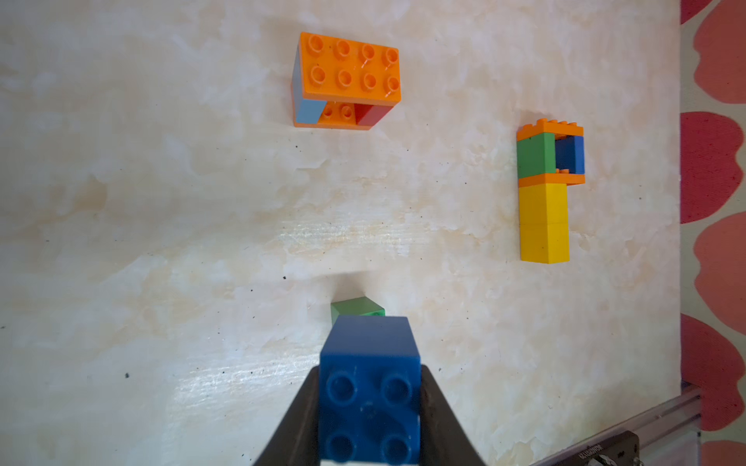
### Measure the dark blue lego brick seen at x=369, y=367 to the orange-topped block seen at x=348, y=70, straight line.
~15 centimeters

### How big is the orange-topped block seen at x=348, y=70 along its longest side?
~6 centimeters

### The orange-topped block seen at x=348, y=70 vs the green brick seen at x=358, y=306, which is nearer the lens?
The orange-topped block

